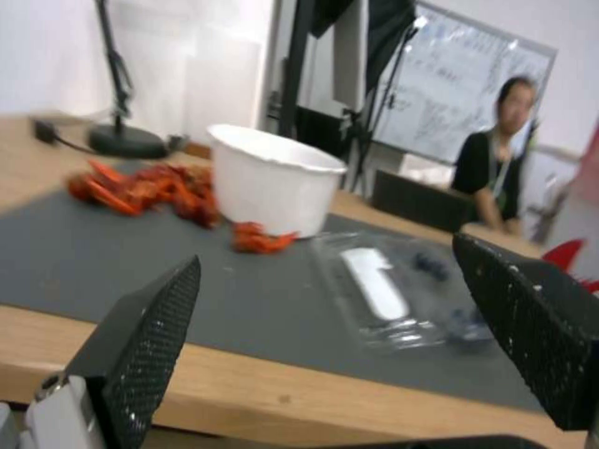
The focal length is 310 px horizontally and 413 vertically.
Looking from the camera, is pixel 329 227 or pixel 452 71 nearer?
pixel 329 227

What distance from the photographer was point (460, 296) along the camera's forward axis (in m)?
0.43

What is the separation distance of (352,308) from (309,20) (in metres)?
0.73

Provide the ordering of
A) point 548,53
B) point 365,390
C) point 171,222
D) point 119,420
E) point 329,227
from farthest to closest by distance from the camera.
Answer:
point 548,53, point 329,227, point 171,222, point 365,390, point 119,420

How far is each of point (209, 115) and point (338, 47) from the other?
37.18 inches

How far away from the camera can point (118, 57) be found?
62.7 centimetres

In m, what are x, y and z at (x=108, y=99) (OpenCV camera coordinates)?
(-0.470, -0.244, 0.761)

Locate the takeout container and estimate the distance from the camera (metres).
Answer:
(274, 187), 0.412 metres

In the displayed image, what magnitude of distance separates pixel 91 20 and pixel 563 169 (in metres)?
3.32

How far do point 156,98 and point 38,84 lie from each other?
27.7 centimetres

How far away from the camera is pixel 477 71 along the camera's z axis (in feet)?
8.27

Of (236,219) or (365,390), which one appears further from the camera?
(236,219)

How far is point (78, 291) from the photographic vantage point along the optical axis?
255 millimetres

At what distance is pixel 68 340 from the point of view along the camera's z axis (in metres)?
0.21

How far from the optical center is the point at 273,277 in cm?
35.3

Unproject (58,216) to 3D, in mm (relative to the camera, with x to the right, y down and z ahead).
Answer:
(-270, -10, 345)

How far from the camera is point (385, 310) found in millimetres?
308

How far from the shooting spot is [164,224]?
0.39m
